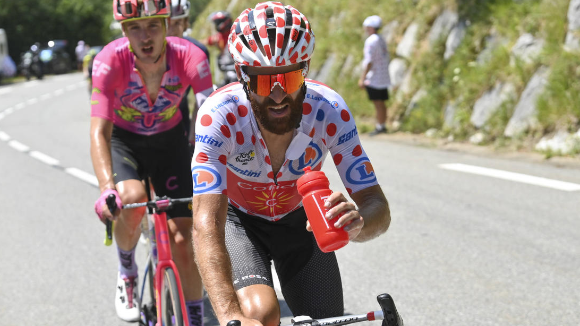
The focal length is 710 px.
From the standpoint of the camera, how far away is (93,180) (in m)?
10.8

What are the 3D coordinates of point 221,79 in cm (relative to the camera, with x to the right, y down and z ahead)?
(-135, -164, 1392)

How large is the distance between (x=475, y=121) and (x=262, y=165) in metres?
10.3

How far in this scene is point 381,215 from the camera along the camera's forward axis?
2.70 m

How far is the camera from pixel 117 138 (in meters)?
4.64

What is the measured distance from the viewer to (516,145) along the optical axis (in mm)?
11224

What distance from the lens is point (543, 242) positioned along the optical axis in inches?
248

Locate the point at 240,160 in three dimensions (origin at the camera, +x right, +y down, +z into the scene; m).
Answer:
(-0.20, -0.01, 2.90)

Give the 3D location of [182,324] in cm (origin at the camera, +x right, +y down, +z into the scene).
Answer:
(-55, 82, 362)

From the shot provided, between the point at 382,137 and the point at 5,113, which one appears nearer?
the point at 382,137

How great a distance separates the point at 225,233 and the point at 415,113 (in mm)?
11378

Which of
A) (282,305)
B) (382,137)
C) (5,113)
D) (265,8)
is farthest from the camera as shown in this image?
(5,113)

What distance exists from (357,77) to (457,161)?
6.84m

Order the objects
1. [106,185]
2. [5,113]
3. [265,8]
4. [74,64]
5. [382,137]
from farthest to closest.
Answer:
[74,64]
[5,113]
[382,137]
[106,185]
[265,8]

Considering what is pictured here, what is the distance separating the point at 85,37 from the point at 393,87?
5117 centimetres

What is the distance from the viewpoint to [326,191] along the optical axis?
2.21 m

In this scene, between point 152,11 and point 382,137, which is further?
point 382,137

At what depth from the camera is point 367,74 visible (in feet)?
46.1

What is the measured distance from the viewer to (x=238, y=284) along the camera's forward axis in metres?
2.78

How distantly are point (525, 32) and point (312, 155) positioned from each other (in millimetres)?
11195

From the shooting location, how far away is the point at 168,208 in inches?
158

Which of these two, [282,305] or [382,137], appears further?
[382,137]

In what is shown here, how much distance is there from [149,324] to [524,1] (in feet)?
37.5
